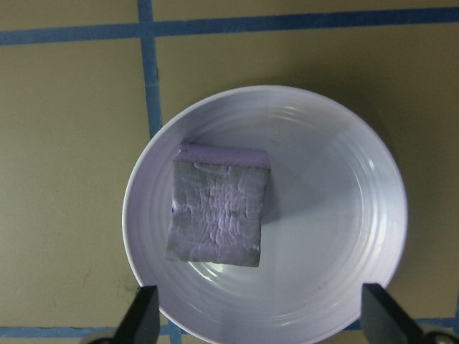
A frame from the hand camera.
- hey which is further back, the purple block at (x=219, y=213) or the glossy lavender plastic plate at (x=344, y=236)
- The glossy lavender plastic plate.
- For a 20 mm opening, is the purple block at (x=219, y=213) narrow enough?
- no
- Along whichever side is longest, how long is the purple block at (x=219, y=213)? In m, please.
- I'd guess 0.076 m.
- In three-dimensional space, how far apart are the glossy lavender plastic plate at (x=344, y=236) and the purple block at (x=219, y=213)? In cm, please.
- 11.1 cm
